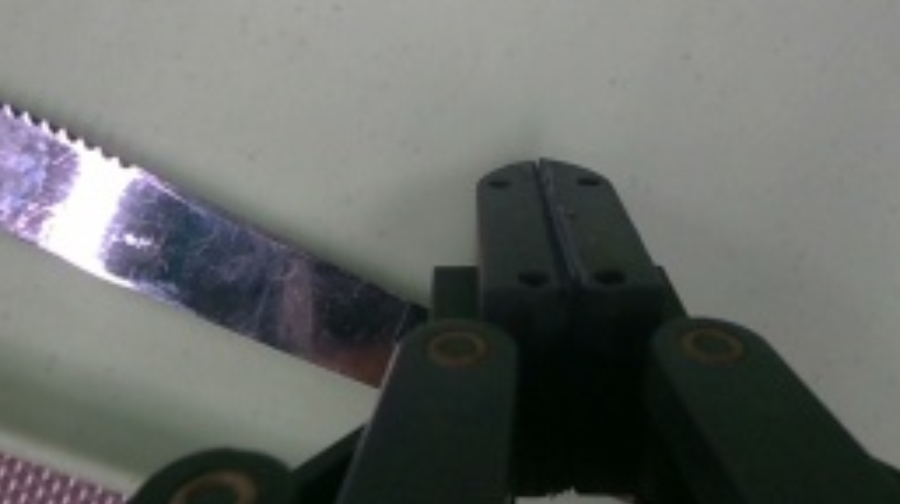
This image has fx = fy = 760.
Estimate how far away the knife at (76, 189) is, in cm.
11.5
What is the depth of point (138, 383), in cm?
11.7
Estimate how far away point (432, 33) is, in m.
0.118
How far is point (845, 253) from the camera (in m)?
0.129
